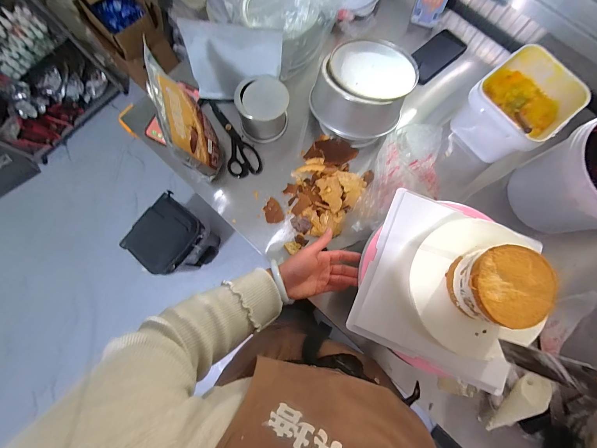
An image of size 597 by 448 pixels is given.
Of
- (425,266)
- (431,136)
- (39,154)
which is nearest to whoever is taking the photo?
(425,266)

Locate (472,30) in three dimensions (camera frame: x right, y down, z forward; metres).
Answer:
(0.465, -0.516, 0.768)

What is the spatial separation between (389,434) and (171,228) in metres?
0.98

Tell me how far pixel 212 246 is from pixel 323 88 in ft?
3.16

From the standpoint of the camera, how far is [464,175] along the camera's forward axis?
2.453 ft

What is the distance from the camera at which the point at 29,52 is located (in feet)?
3.64

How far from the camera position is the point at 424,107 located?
1.01 metres

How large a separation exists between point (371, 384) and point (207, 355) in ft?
0.72

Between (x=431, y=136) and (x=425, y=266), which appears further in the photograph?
(x=431, y=136)

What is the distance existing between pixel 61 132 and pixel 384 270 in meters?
1.73

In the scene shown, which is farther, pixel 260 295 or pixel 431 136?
pixel 431 136

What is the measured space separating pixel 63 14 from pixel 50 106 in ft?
1.32

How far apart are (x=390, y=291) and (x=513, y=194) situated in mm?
442

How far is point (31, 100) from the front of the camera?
1.27 meters

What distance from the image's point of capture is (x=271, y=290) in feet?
1.50

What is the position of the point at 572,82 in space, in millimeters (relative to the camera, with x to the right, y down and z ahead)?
(529, -273, 556)

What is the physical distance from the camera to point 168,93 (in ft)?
1.58

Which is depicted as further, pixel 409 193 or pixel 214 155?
pixel 214 155

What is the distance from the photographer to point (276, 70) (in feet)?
2.01

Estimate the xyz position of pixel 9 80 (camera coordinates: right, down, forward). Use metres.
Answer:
(-1.158, -0.574, 1.152)

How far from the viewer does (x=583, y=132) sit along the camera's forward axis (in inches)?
19.48

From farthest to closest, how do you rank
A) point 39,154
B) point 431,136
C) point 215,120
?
point 39,154 → point 215,120 → point 431,136

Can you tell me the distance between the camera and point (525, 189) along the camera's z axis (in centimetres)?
65.6
